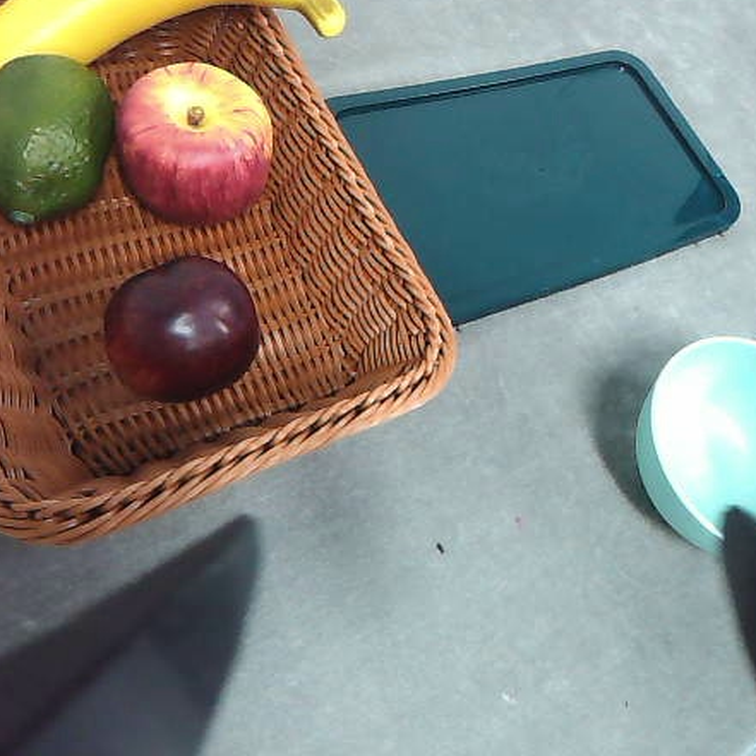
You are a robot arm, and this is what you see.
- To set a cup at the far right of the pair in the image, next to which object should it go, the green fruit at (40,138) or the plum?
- the plum
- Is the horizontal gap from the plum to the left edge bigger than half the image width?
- no
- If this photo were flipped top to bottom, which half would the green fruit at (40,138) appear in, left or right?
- left
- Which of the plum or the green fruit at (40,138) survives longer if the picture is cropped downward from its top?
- the plum
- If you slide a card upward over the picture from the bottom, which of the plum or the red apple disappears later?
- the red apple
